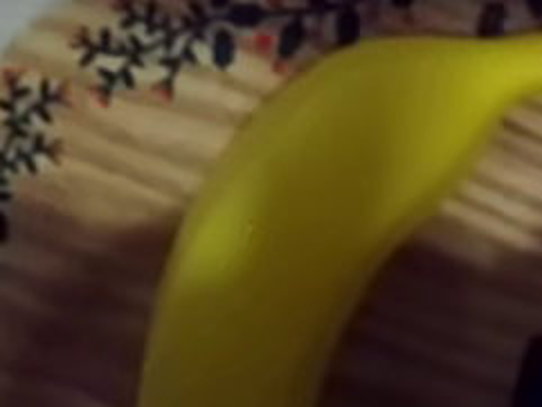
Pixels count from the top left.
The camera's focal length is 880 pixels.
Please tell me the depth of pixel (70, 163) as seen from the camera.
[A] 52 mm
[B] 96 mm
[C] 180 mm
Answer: [C]
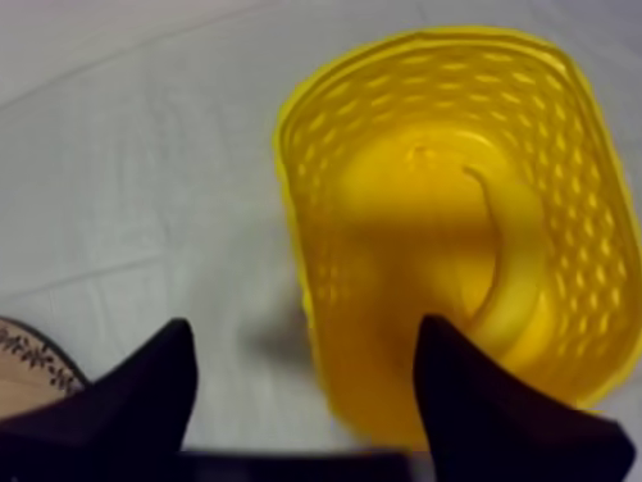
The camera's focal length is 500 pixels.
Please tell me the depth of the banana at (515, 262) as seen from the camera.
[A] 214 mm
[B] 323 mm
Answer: [B]
